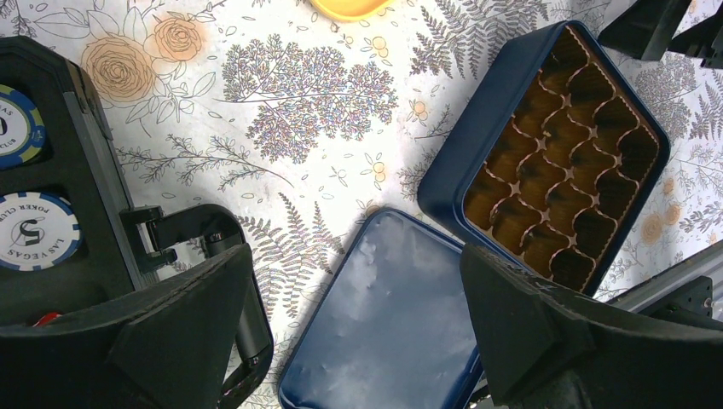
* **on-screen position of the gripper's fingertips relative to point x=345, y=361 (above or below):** Above
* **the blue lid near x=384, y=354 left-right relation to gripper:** Right
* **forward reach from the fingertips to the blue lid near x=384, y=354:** 3 centimetres
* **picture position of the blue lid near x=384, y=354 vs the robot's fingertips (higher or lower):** Lower
